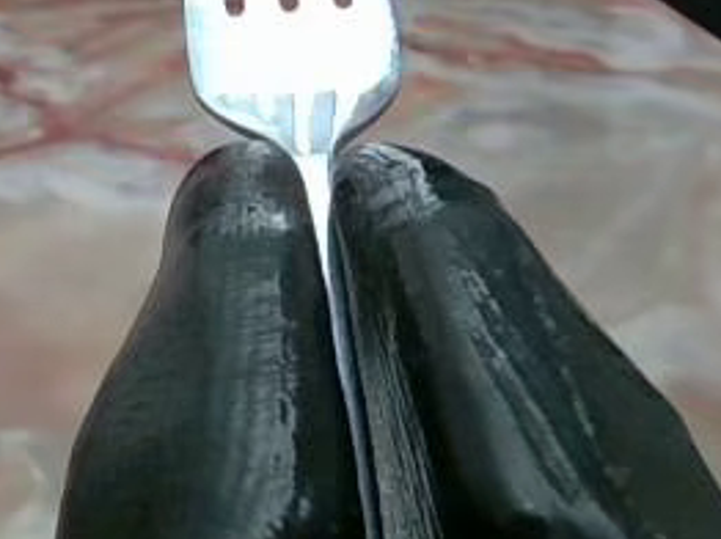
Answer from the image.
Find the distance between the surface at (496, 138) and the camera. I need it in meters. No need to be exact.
~0.43 m

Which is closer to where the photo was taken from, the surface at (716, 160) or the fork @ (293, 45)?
The fork @ (293, 45)

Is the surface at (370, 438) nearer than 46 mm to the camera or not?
No

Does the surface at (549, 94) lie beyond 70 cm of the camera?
No

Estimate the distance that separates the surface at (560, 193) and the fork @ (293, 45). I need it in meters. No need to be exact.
~0.28 m

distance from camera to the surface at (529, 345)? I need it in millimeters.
~71 mm

